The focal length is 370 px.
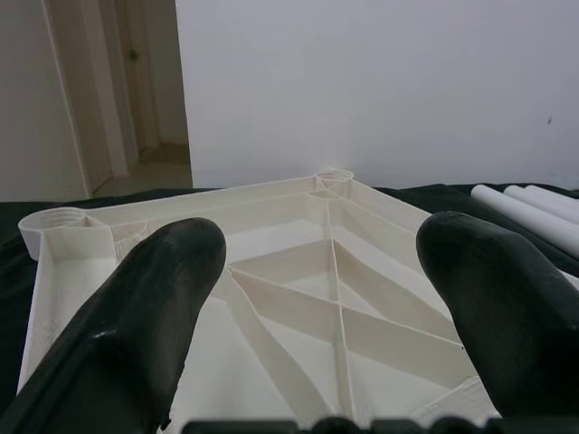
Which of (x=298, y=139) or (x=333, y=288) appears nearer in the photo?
(x=333, y=288)

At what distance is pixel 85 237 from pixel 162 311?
28.0 cm

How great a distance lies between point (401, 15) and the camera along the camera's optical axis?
17.31 inches

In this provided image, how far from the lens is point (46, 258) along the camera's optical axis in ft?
0.911

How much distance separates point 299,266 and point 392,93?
0.956 ft

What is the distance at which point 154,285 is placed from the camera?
65 millimetres

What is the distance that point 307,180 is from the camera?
454 millimetres

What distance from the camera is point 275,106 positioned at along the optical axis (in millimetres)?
459

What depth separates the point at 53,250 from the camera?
29.2 cm

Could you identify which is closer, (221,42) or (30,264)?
(30,264)

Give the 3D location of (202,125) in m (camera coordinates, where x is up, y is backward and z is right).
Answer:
(0.112, -0.458, -0.113)

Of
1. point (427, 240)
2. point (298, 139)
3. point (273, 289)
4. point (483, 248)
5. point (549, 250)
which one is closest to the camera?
point (483, 248)

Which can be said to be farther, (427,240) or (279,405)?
(279,405)

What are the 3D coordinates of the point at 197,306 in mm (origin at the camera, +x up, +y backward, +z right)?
(-21, -88, -23)

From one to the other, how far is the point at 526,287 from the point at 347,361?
161 millimetres

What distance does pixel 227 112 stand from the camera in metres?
0.455

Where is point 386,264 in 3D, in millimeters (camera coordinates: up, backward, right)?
(-44, -337, 84)

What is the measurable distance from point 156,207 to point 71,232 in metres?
0.075

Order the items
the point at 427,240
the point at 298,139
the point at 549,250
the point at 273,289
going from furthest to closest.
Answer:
1. the point at 298,139
2. the point at 549,250
3. the point at 273,289
4. the point at 427,240

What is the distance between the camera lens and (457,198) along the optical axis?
1.589 ft

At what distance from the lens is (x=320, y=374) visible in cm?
21.2

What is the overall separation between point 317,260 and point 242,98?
9.71 inches

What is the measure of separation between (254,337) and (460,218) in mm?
175
